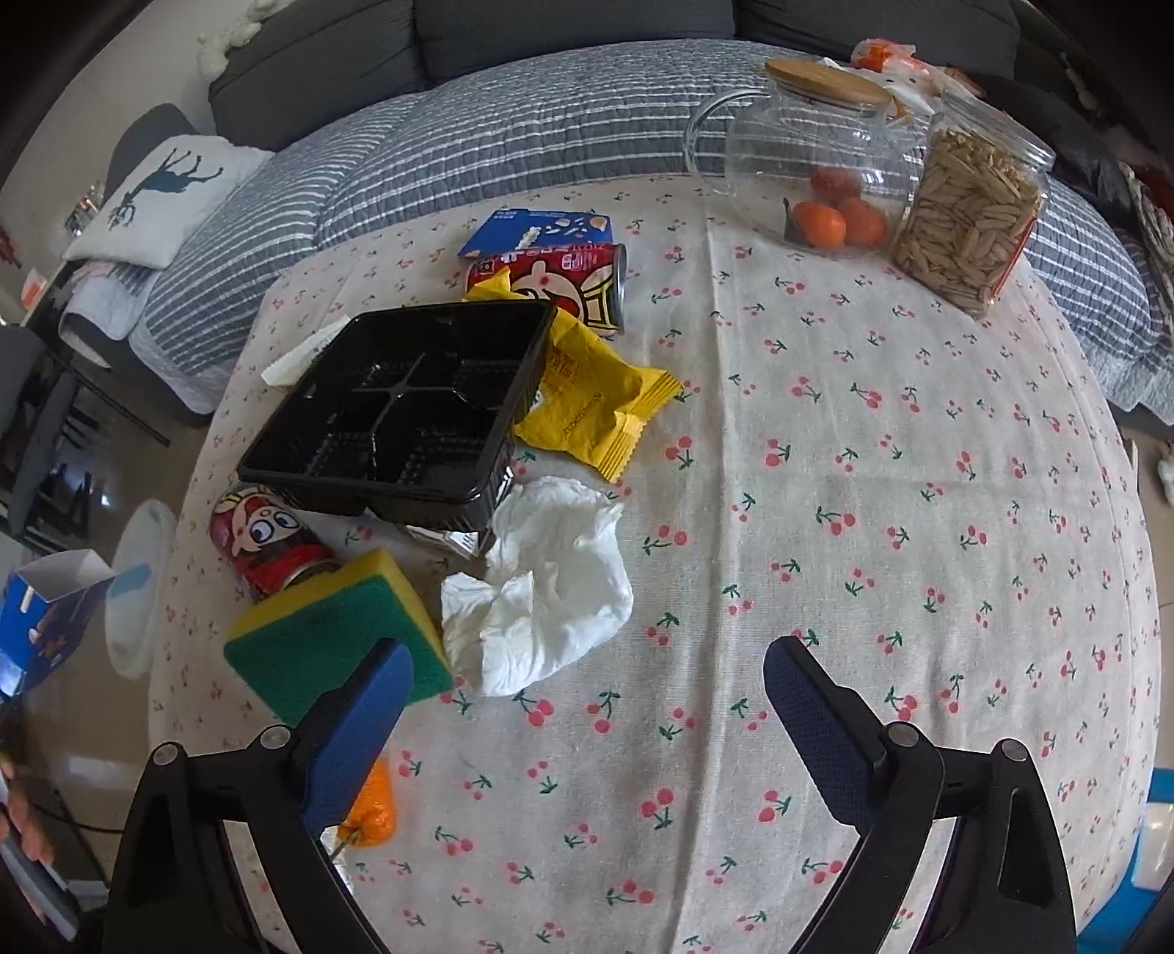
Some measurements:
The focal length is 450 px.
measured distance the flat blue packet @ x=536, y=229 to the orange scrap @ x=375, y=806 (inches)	13.3
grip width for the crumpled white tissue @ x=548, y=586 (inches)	2.4
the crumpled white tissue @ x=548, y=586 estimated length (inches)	3.9
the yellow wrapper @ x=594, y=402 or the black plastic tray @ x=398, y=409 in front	black plastic tray
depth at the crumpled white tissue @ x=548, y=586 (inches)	6.9
